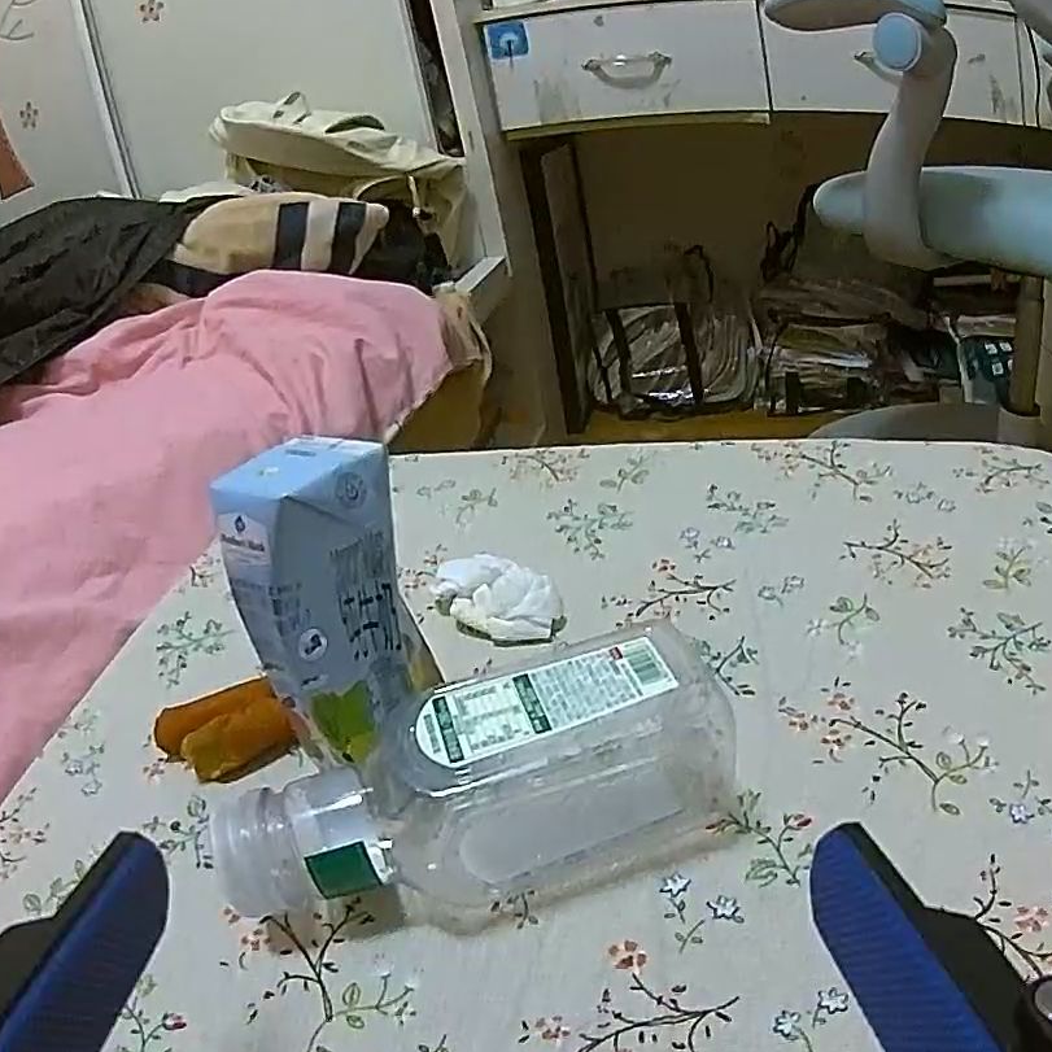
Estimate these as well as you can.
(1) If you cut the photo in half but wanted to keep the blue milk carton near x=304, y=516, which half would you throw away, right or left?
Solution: right
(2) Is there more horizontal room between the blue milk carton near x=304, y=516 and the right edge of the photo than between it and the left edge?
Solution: yes
